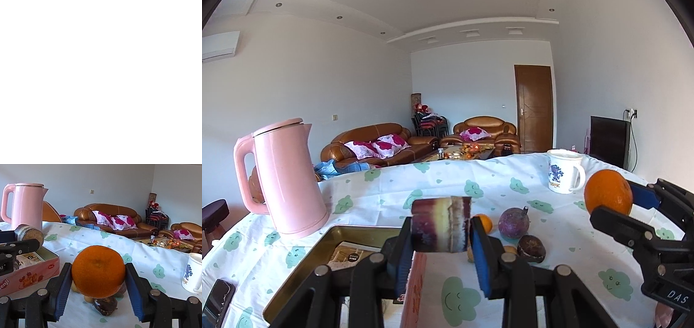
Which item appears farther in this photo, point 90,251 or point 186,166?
point 186,166

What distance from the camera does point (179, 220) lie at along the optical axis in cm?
373.5

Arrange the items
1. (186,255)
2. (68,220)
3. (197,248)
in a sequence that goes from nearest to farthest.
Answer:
(186,255), (68,220), (197,248)

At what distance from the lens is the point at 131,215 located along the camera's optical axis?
11.721 ft

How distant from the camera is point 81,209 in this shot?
280.5 centimetres

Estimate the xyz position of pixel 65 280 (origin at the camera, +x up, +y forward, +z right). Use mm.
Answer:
(-25, 92, -25)

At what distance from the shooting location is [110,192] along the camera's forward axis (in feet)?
10.88

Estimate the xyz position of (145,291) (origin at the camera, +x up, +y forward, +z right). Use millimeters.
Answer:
(-30, 80, 28)

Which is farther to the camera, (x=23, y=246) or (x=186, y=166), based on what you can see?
(x=186, y=166)

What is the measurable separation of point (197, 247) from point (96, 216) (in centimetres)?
241.8

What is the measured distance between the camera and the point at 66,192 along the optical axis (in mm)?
2622

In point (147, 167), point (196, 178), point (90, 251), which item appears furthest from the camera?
point (147, 167)

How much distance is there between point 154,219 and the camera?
12.591 ft

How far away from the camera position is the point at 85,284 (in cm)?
10.1

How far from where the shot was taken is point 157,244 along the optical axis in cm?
192.3

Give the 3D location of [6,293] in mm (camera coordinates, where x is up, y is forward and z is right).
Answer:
(-101, 207, -185)

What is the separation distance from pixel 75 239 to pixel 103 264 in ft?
1.47

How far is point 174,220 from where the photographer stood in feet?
12.73

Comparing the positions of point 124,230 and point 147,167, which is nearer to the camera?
point 124,230

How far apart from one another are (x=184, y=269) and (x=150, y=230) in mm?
3163

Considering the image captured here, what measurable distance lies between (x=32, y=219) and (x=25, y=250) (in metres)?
0.37

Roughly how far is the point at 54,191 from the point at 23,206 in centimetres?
232.2

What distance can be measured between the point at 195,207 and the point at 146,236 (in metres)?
2.00
